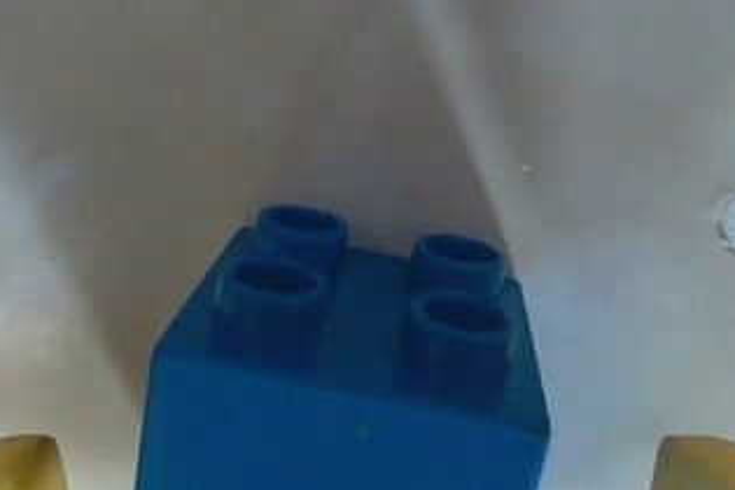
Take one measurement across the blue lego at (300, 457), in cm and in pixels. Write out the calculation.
True size ≈ 3.1 cm
Edges: (142, 437), (535, 487)
Size in pixels = √((535 − 142)² + (487 − 437)²) = 396 px
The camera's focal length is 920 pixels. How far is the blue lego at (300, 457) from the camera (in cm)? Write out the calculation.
Distance = focal length × true size ÷ size in pixels = 920 × 3.1 ÷ 396 = 7.2 cm
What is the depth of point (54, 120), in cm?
10.1
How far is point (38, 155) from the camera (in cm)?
10.2
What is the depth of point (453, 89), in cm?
9.6
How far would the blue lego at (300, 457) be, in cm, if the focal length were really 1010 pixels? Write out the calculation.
Distance = focal length × true size ÷ size in pixels = 1010 × 3.1 ÷ 396 = 7.9 cm
